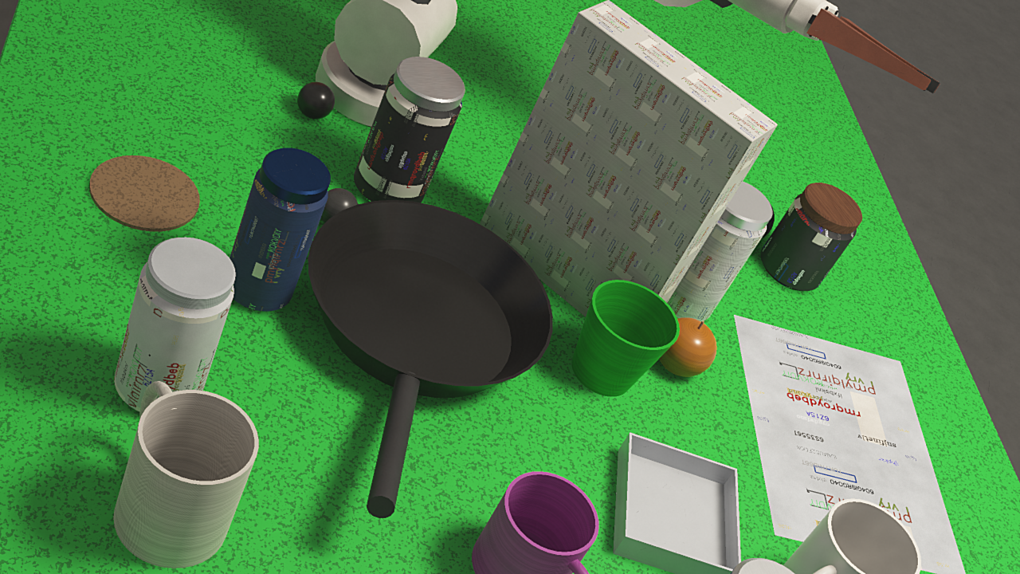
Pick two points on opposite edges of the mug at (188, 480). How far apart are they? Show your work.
Real size ≈ 8.3 cm
Edges: (127, 465), (241, 493)
Size in pixels = √((241 − 127)² + (493 − 465)²) = 117 px
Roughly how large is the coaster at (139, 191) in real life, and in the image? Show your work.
Real size ≈ 10.0 cm
Edges: (90, 179), (197, 206)
Size in pixels = √((197 − 90)² + (206 − 179)²) = 110 px
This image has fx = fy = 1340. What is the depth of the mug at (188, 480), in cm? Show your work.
Distance = focal length × real size ÷ size in pixels = 1340 × 8.3 ÷ 117 = 95.1 cm
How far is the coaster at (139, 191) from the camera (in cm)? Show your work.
Distance = focal length × real size ÷ size in pixels = 1340 × 10.0 ÷ 110 = 121.8 cm
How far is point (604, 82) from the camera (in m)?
1.25
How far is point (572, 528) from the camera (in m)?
1.10
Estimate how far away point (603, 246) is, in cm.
132.3
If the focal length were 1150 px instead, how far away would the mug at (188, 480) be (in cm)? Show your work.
Distance = focal length × real size ÷ size in pixels = 1150 × 8.3 ÷ 117 = 81.6 cm
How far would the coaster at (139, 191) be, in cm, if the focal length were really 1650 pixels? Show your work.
Distance = focal length × real size ÷ size in pixels = 1650 × 10.0 ÷ 110 = 150.0 cm
